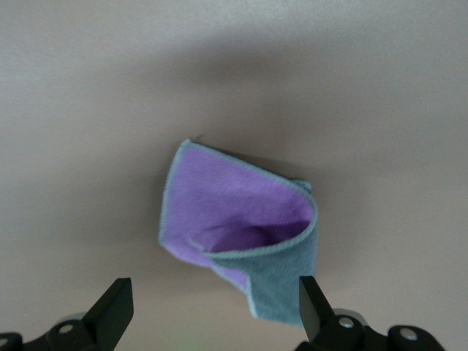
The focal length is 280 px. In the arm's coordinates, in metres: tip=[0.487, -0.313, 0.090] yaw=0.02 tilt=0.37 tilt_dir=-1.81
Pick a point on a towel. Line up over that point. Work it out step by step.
Towel: at (241, 221)
Going straight down, the gripper lands at: (232, 198)
Offset right in the image ≈ 0.008 m
Offset up in the image ≈ -0.024 m
Image right, in the arm's axes = (cos(yaw), sin(yaw)) = (cos(0.02), sin(0.02)) = (1.000, 0.020)
Image up, in the arm's axes = (-sin(yaw), cos(yaw)) = (-0.020, 1.000)
Move = offset right · image right + offset up · image up = 0.008 · (1.000, 0.020) + (-0.024) · (-0.020, 1.000) = (0.008, -0.024) m
Goal = tip + move = (0.487, -0.313) + (0.008, -0.024) = (0.495, -0.337) m
Length of the move = √(0.008² + (-0.024)²) = 0.025 m
Lined up before moving (within 0.02 m)? 0.025 ≥ 0.02, so no
